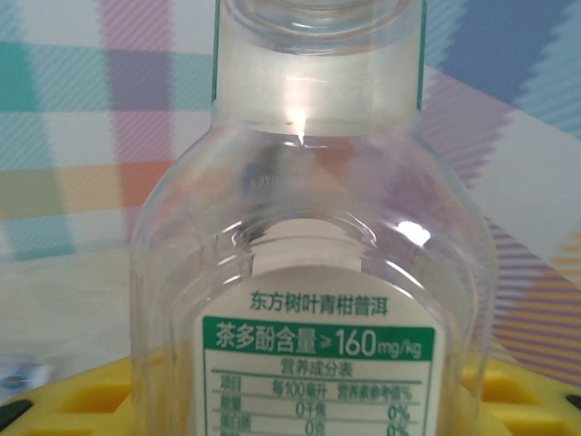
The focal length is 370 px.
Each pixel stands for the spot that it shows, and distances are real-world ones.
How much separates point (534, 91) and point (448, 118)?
0.252 ft

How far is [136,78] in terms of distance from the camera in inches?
20.52

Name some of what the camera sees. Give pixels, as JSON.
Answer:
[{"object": "clear bottle", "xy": [314, 275]}]

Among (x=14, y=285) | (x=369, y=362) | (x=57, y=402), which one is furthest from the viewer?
(x=14, y=285)

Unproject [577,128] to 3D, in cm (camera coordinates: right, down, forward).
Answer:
(19.8, -6.2, 25.2)

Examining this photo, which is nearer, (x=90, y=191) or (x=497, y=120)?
(x=497, y=120)

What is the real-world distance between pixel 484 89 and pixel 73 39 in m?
0.482

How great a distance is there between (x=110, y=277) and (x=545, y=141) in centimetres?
61.7

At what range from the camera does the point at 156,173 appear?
62.5cm

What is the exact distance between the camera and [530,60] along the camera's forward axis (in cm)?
27.3

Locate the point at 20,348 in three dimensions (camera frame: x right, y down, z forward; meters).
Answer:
(-0.367, 0.177, 0.486)

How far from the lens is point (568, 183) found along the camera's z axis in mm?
262

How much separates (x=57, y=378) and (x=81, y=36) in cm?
44.2

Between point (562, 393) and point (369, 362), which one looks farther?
point (562, 393)

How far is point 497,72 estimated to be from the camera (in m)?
0.296

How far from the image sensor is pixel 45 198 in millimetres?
566

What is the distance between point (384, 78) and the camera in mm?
271

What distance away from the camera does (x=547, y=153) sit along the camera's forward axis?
10.69 inches
